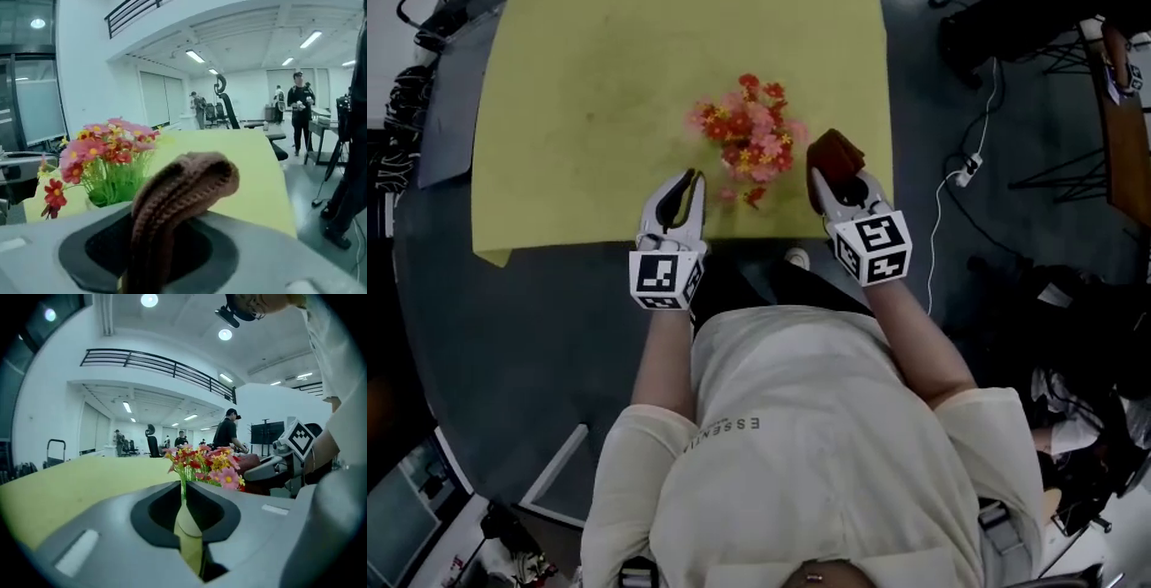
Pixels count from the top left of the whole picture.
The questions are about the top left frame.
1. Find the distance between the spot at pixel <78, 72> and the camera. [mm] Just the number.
2040
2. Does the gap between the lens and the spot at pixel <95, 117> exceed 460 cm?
no
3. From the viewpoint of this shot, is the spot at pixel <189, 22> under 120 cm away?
no
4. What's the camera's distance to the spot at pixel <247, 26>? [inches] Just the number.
92.6
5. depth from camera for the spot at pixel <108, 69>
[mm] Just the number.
2692
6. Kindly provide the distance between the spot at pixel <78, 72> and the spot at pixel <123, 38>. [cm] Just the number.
127.1
